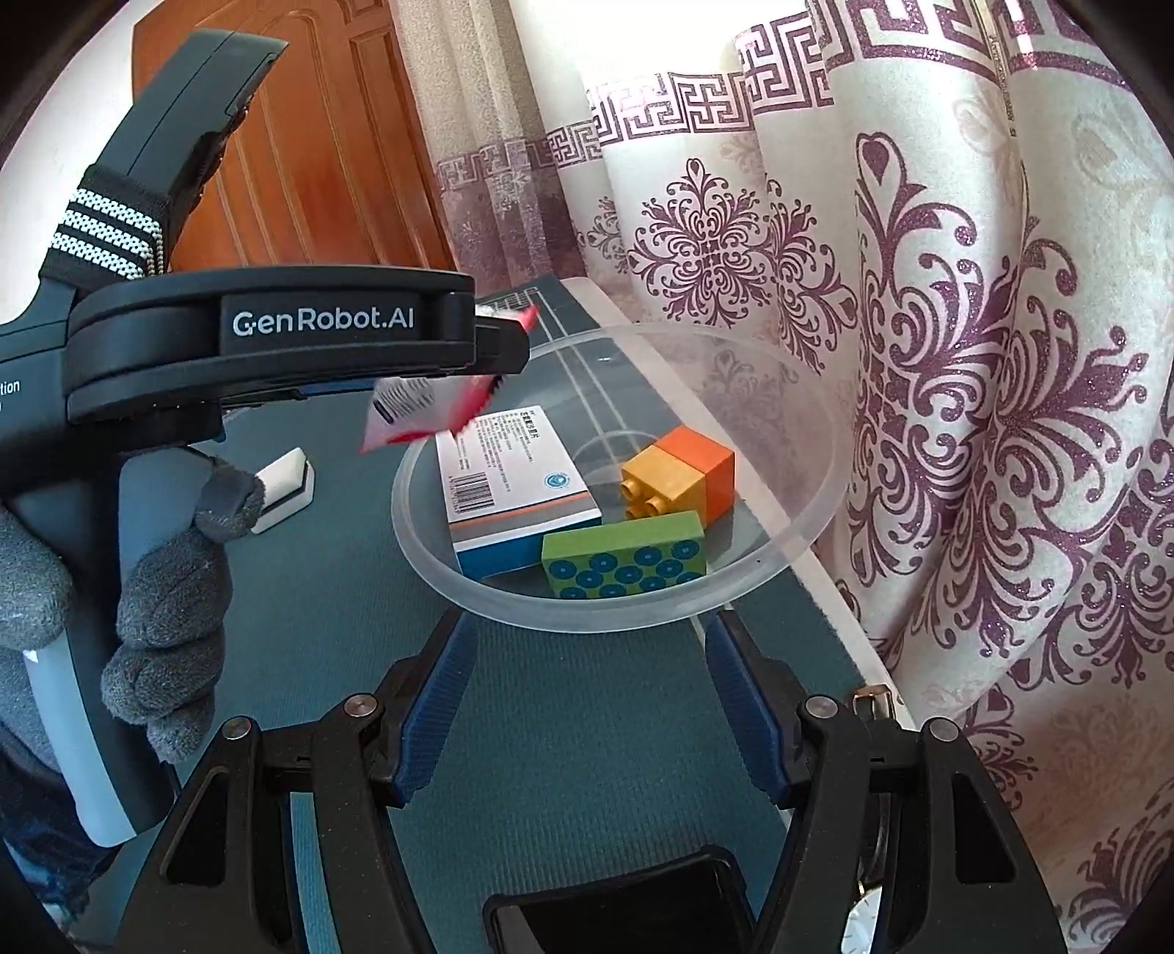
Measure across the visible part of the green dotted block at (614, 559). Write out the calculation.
Real size ≈ 5.9 cm
Endpoints: (545, 571), (702, 545)
Size in the image = √((702 - 545)² + (571 - 545)²) = 159 px
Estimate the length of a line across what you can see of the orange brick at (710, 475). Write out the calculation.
Real size ≈ 4.3 cm
Endpoints: (679, 426), (731, 507)
Size in the image = √((731 - 679)² + (507 - 426)²) = 96 px
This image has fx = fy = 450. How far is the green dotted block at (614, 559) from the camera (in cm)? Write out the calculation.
Distance = focal length × real size / size in the image = 450 × 5.9 / 159 = 16.7 cm
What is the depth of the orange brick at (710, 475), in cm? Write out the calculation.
Distance = focal length × real size / size in the image = 450 × 4.3 / 96 = 20.2 cm
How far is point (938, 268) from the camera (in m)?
0.07
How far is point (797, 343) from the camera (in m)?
0.22
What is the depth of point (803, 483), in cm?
19.2
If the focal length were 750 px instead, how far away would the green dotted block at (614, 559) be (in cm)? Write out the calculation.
Distance = focal length × real size / size in the image = 750 × 5.9 / 159 = 27.8 cm
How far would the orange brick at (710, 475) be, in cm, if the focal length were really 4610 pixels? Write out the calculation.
Distance = focal length × real size / size in the image = 4610 × 4.3 / 96 = 206.5 cm
